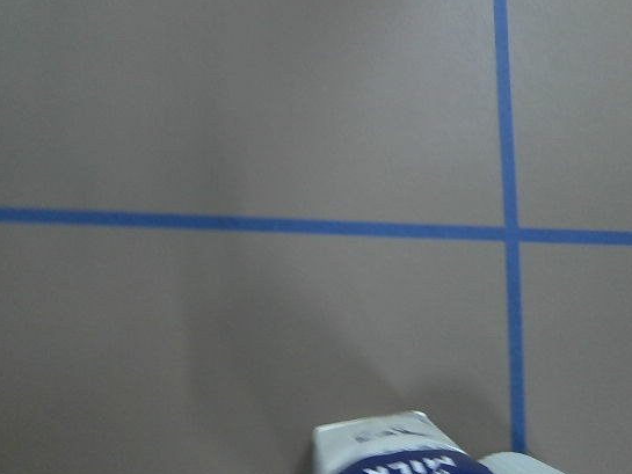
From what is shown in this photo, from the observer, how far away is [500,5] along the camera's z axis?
40.0cm

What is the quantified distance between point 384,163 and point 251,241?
108 mm

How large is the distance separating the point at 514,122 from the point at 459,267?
114 mm

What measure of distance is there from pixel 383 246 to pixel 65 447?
0.795 feet

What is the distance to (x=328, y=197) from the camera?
37.4cm

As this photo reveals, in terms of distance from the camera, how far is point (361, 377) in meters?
0.357

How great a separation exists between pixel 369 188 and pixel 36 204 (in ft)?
0.736

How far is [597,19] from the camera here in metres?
0.402

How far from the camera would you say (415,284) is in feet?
1.205

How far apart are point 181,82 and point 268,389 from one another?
0.219 metres

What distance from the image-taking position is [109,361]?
0.352m

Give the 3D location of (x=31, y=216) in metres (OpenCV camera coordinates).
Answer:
(-0.189, -0.014, 0.364)

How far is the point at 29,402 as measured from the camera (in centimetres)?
34.6

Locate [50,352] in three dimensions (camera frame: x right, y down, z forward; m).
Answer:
(-0.171, 0.075, 0.352)

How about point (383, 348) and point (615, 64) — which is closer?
point (383, 348)

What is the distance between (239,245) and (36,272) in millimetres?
133

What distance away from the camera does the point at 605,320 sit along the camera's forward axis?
0.369 meters

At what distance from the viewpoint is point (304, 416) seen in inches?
13.85

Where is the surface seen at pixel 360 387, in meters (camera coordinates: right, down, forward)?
(0.029, 0.100, 0.356)

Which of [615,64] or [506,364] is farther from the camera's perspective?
[615,64]
